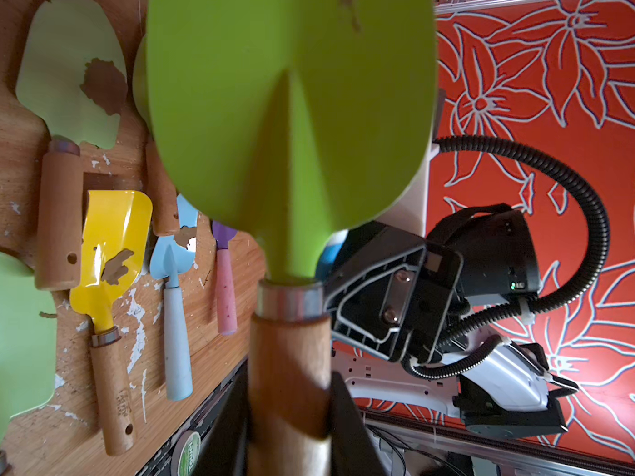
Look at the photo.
<question>Would lifting the wooden handle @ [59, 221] straight up in the picture leave it on the right side of the image? Answer in JSON.</question>
<answer>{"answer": "no"}</answer>
<question>If the wooden handle were pushed directly away from the centre of the photo, which way would it move in the image, left or right? Answer in JSON.</question>
<answer>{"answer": "left"}</answer>
